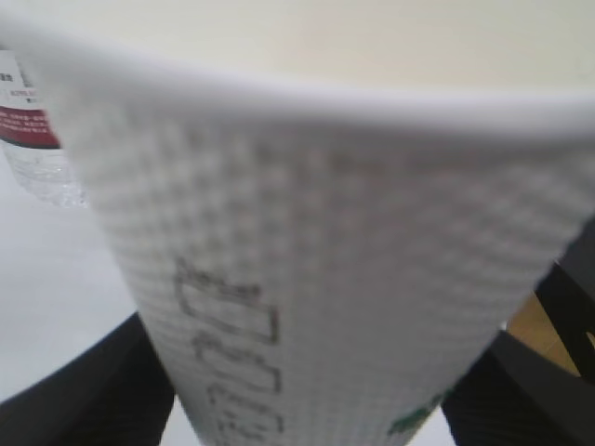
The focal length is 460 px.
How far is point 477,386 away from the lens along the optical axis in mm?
86

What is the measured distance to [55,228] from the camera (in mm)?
345

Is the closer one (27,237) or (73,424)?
(73,424)

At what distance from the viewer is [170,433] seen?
22.1 centimetres

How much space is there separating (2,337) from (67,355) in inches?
1.64

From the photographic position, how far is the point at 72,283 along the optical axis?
301 millimetres

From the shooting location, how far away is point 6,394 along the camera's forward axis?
0.235 metres

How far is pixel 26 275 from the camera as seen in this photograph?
0.304 m

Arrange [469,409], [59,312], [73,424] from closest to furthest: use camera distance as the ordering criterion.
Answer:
[73,424] → [469,409] → [59,312]

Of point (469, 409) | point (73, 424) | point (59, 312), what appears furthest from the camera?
point (59, 312)

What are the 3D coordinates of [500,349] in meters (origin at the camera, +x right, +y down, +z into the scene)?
(0.036, 0.026, 0.083)

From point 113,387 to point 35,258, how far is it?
28.3 cm

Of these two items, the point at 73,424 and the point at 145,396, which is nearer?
the point at 73,424

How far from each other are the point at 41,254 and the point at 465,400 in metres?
0.313

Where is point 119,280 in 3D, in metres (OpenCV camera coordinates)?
(-0.119, 0.048, 0.307)

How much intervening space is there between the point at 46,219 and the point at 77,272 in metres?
0.071

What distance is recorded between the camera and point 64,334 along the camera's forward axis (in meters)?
0.268

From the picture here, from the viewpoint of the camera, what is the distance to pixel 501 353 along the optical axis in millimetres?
82

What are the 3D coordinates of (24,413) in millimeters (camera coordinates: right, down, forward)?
(-40, 30, 67)

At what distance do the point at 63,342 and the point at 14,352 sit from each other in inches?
0.98

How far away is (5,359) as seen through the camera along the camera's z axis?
252 millimetres

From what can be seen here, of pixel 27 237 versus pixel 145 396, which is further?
pixel 27 237

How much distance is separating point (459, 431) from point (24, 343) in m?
0.253
